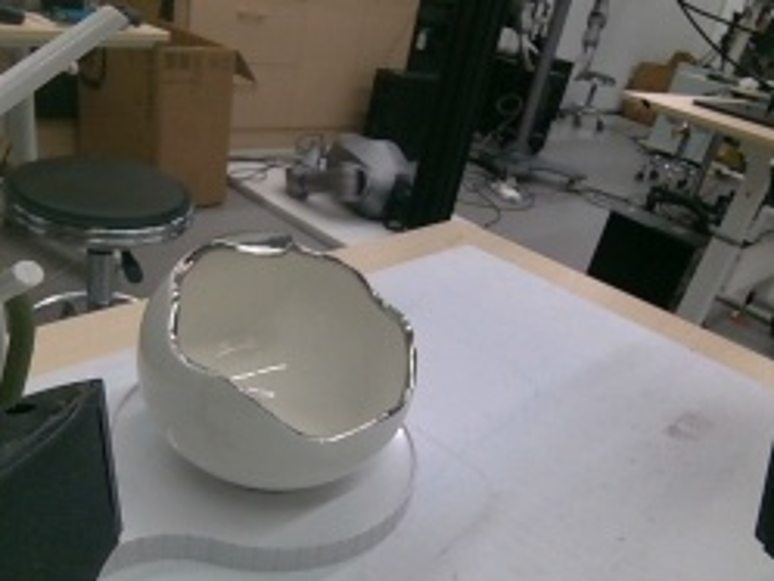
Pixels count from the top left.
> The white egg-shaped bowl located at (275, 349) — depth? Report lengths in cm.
~37.1 cm
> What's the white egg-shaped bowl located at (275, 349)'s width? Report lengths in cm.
~13.3 cm
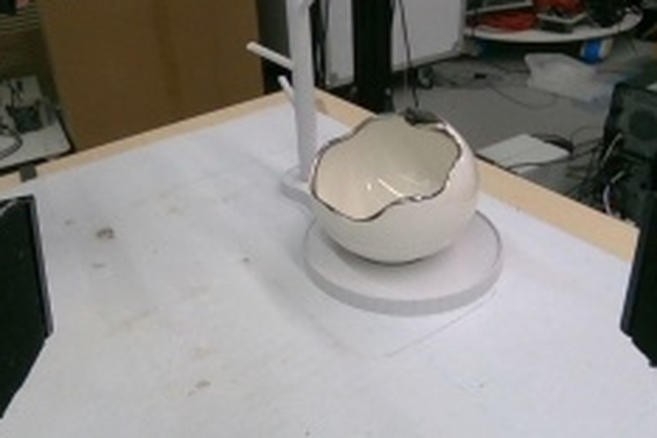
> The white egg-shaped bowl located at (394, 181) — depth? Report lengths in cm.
~53.0 cm
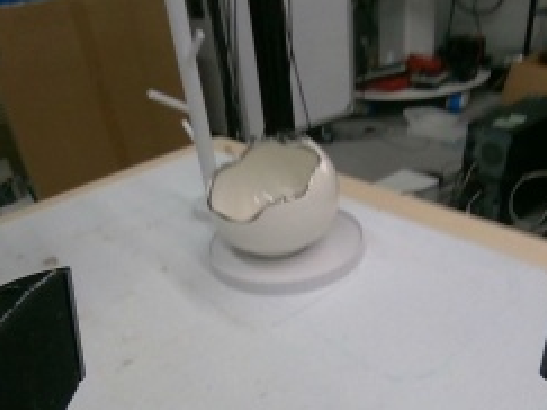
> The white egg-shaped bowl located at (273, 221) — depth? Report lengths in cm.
~44.5 cm
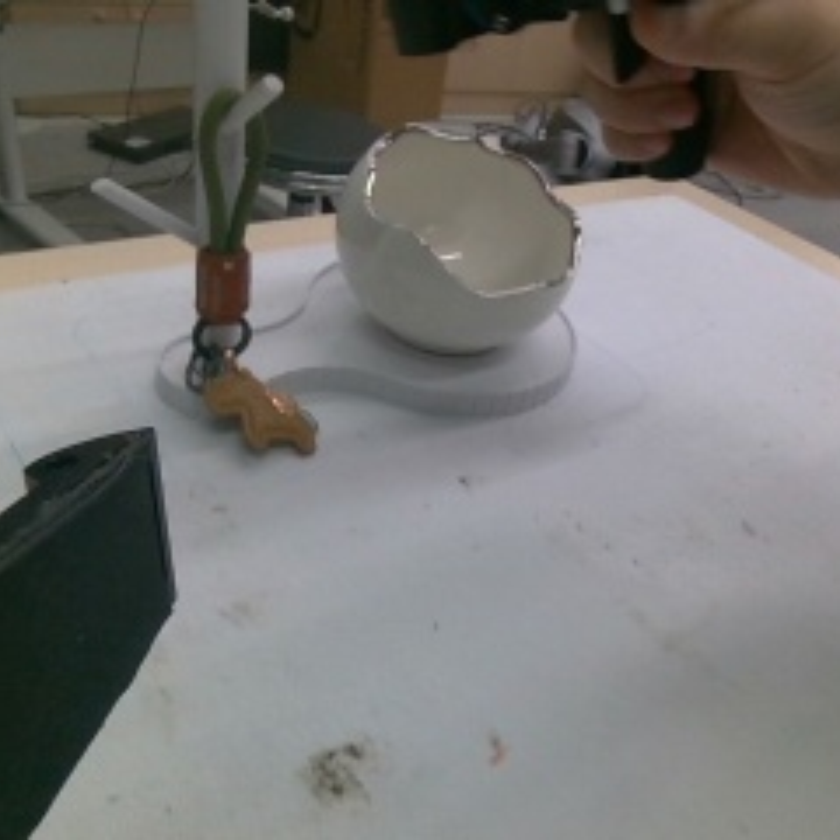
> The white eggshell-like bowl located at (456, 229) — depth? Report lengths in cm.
~46.4 cm
